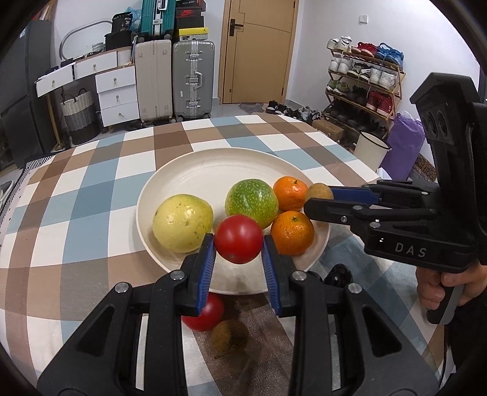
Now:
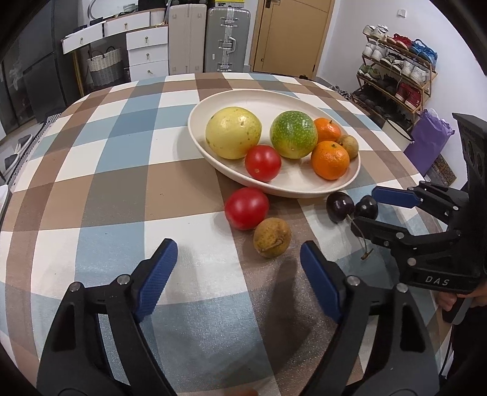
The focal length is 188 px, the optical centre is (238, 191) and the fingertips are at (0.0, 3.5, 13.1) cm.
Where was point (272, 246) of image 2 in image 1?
[226, 352]
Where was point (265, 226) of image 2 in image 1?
[219, 332]
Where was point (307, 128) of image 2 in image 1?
[265, 198]
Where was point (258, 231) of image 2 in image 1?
[214, 336]
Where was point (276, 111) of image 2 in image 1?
[234, 170]
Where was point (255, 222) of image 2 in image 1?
[210, 326]
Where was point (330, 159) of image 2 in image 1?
[291, 235]
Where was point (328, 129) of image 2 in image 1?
[293, 190]
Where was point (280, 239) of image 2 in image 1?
[233, 346]
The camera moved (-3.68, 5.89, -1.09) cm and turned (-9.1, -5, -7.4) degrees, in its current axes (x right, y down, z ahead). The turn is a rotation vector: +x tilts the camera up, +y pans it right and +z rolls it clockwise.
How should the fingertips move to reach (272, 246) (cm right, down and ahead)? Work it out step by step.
Match in image 1: (226, 352)
Lens distortion: too large to triangulate
Estimated depth ~ 12.7 cm
Right of the camera ~ 2.4 cm
Down from the camera ~ 3.9 cm
From the fingertips = (right, down, depth) - fingertips = (2.4, 3.9, 12.7) - (0.0, 3.5, 13.1) = (2.4, 0.4, -0.4) cm
Between the fingers? maybe
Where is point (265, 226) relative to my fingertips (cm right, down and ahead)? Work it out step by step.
Match in image 1: (219, 332)
Lens distortion: too large to triangulate
Estimated depth ~ 13.8 cm
Right of the camera = (x - centre x) * depth / focal length = (265 - 238) * 13.8 / 188 = 2.0 cm
Down from the camera = (y - centre y) * depth / focal length = (226 - 191) * 13.8 / 188 = 2.6 cm
From the fingertips = (right, down, depth) - fingertips = (2.0, 2.6, 13.8) - (0.0, 3.5, 13.1) = (2.0, -0.9, 0.7) cm
Between the fingers? maybe
